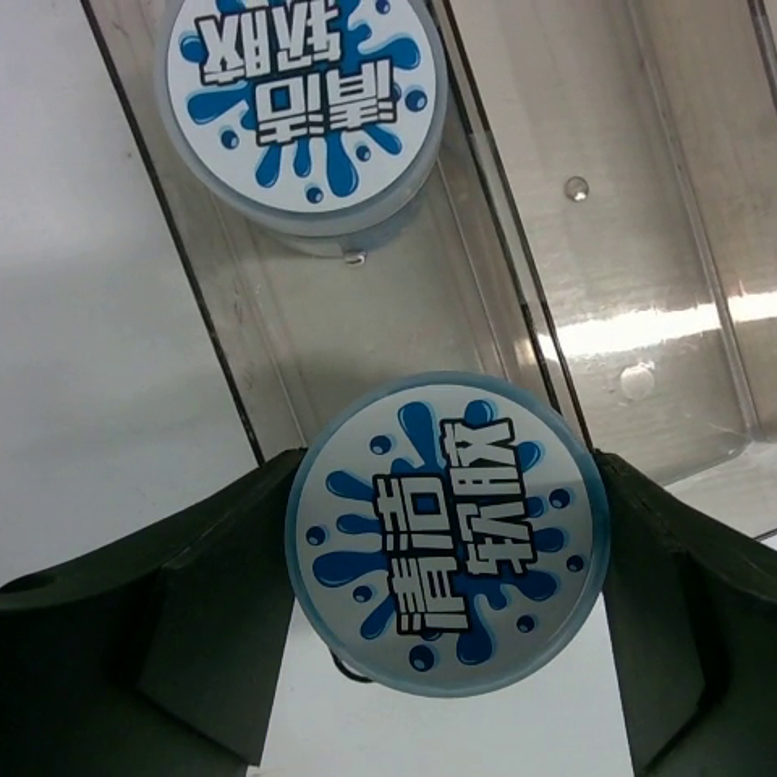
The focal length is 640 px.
Q: Tell me the distance from the viewpoint to the round blue-and-white patterned disc at pixel (449, 517).
A: About 4.9 inches.
Q: I need the width of the round blue-and-white patterned disc at pixel (449, 517).
A: Just about 2.5 inches.
